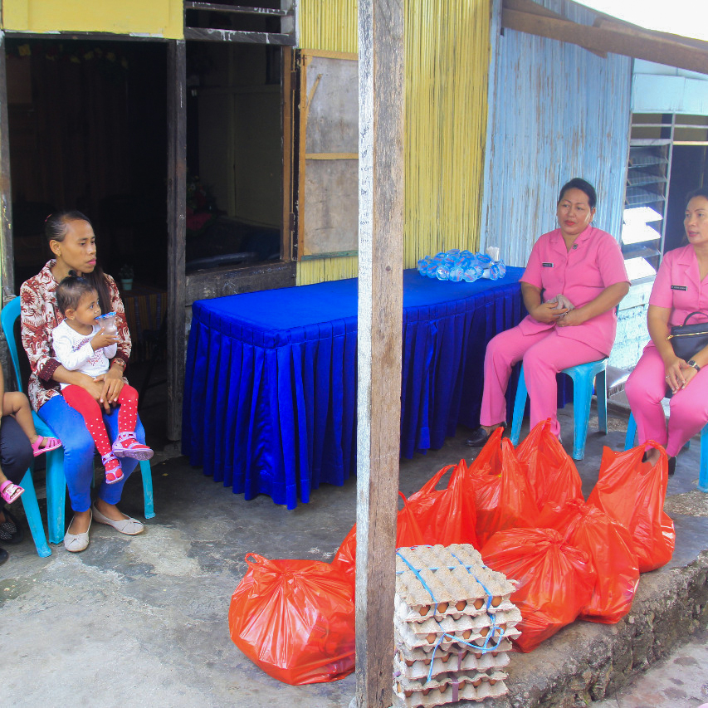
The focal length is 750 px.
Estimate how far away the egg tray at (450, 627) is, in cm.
217.6
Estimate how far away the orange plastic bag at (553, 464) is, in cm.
310.5
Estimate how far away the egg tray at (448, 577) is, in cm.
227.3
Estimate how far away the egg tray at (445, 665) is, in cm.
221.7
